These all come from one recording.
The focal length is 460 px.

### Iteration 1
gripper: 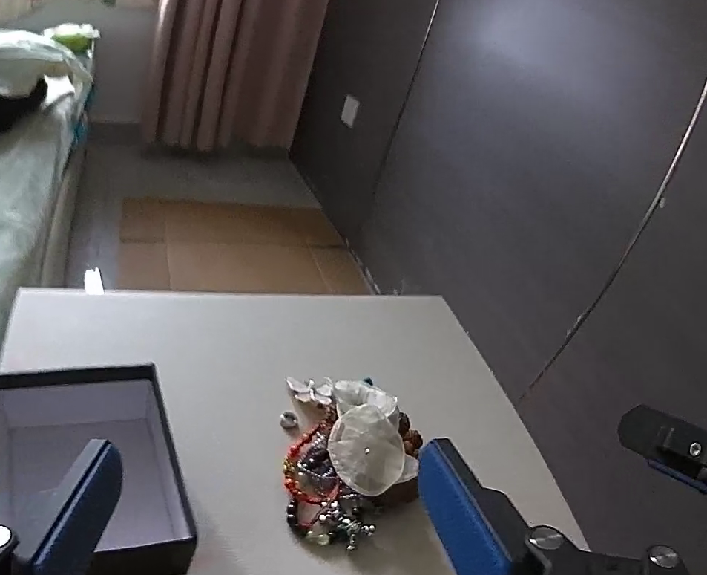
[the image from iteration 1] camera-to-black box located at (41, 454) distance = 21.9 cm.
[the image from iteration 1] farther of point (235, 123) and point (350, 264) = Point (235, 123).

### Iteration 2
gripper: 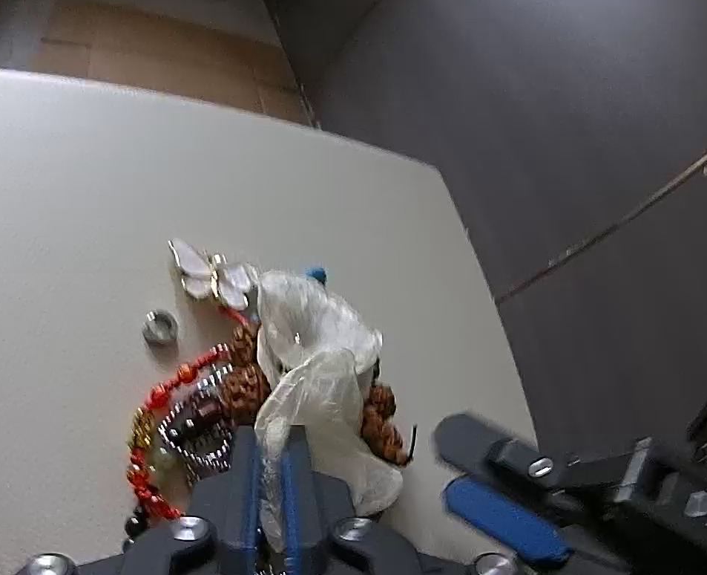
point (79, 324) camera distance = 13.8 cm.
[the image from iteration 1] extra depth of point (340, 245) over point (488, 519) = 134.1 cm.
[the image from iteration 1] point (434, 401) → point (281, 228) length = 108.5 cm.
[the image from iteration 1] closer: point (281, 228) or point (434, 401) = Point (434, 401).
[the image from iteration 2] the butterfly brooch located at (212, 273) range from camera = 17.8 cm.
